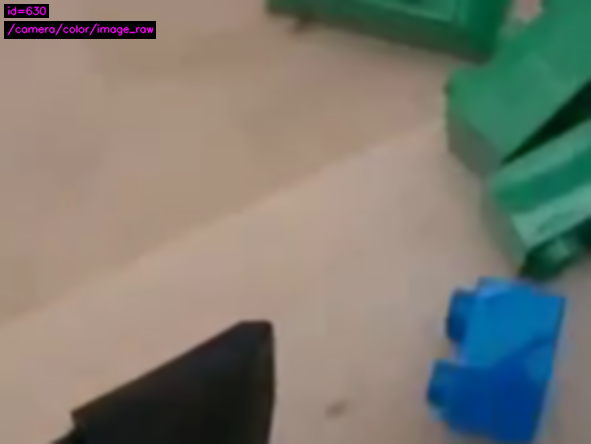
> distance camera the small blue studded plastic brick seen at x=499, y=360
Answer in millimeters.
Roughly 166 mm
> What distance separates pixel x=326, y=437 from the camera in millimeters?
Roughly 200 mm
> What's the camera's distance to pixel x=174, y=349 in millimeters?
Roughly 212 mm
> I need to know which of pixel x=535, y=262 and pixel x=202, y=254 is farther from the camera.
Pixel x=202, y=254
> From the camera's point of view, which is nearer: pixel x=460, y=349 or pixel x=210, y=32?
Pixel x=460, y=349
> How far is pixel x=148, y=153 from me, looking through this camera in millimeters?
Roughly 225 mm
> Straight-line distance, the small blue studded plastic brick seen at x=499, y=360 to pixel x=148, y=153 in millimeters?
Roughly 109 mm
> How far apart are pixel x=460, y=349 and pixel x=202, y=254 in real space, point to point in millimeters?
Roughly 76 mm
